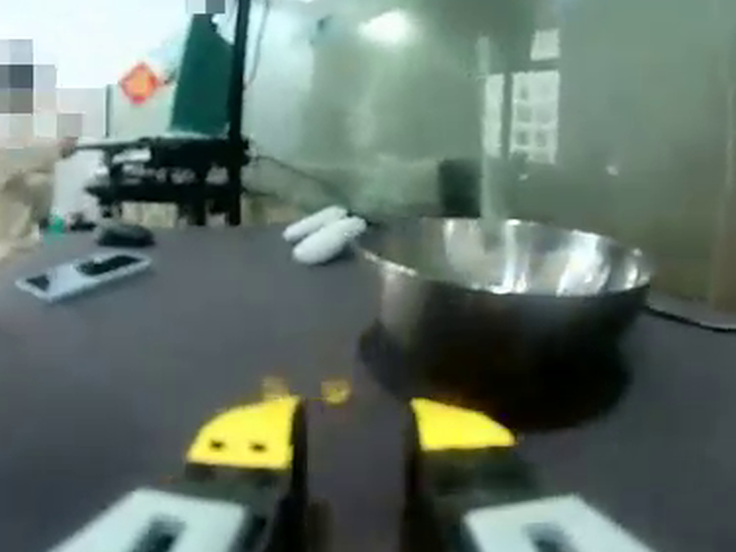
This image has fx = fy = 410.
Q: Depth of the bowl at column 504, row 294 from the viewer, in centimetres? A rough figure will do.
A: 17
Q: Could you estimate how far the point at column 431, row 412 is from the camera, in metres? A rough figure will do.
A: 0.11
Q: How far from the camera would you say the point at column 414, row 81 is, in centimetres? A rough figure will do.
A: 78
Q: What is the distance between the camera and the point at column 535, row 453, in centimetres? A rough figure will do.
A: 19
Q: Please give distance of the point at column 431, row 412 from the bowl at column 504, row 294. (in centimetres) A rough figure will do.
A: 8
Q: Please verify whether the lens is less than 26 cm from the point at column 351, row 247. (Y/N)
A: N.
